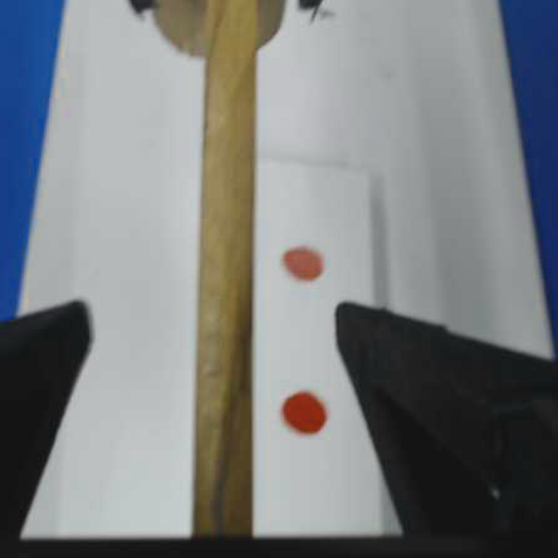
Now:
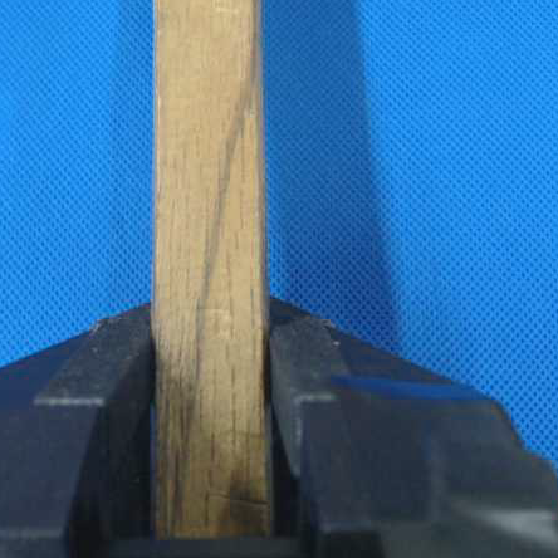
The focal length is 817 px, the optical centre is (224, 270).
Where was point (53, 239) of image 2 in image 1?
out of view
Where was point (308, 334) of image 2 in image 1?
on the gripper
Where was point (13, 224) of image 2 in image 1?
out of view
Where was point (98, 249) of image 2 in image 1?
out of view
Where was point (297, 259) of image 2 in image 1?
out of view
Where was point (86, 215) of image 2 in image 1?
out of view
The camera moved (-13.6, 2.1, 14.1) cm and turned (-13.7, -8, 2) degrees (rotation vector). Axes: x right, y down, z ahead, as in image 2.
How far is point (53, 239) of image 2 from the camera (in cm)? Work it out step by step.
Same point in image 1: out of view, so can't triangulate
Estimated depth ≈ 16.2 cm
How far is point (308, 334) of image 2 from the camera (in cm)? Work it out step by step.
Same point in image 1: it moves with the camera, so can't triangulate
Estimated depth ≈ 11.7 cm
